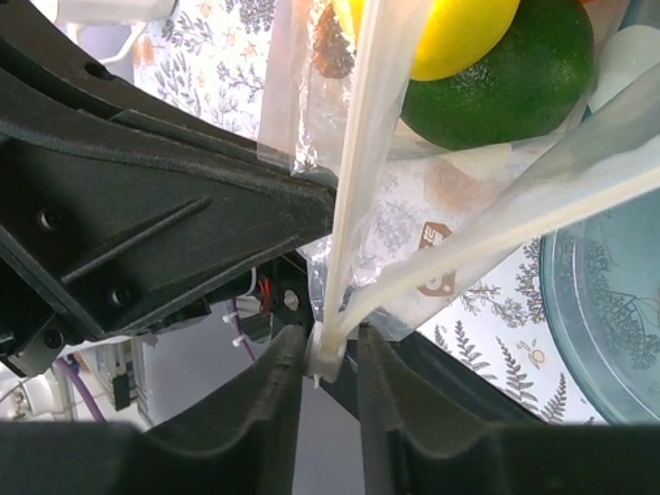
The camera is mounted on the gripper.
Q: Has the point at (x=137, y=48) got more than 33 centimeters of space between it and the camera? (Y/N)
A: Y.
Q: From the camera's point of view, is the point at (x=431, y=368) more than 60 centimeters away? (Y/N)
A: N.
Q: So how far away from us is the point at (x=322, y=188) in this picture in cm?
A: It's 13.8 centimeters away.
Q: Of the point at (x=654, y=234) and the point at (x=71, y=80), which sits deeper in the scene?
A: The point at (x=654, y=234) is farther.
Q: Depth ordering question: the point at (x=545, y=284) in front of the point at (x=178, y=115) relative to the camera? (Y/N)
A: N.
